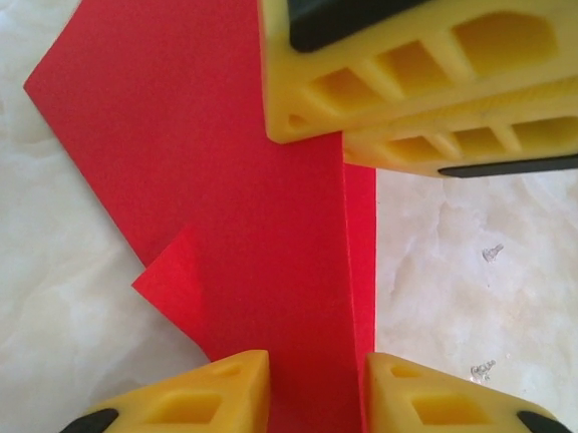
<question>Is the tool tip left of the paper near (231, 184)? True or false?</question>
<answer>False</answer>
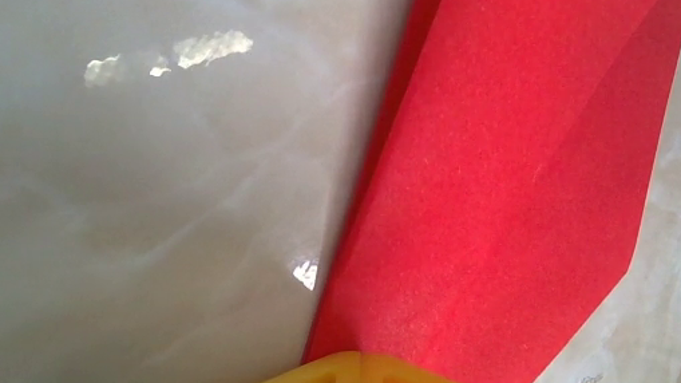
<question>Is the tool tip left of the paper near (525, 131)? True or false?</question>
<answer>True</answer>
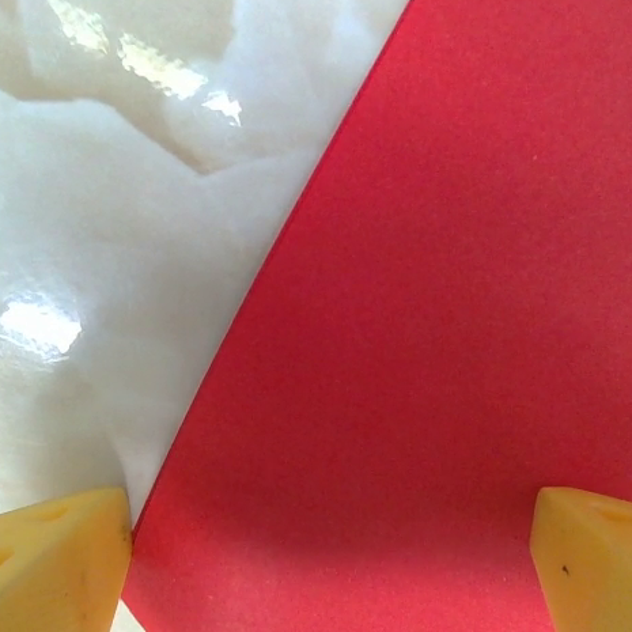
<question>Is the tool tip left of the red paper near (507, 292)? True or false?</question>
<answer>True</answer>
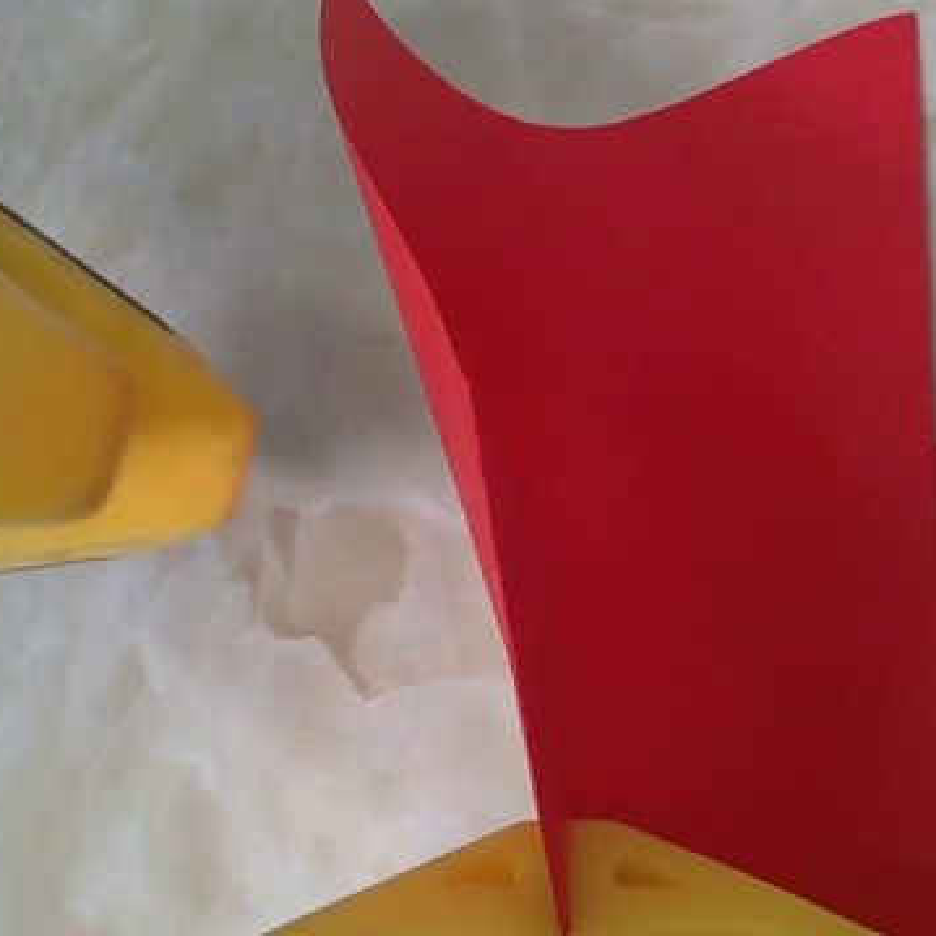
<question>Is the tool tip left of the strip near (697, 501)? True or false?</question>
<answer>True</answer>
